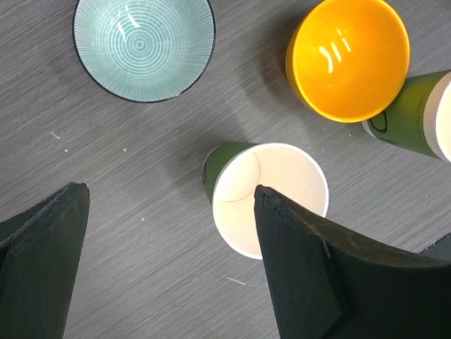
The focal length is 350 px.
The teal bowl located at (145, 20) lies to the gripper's left.
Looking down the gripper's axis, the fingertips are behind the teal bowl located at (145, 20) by 0.208 meters.
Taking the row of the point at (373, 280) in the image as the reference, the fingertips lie above it.
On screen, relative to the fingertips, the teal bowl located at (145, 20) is higher.
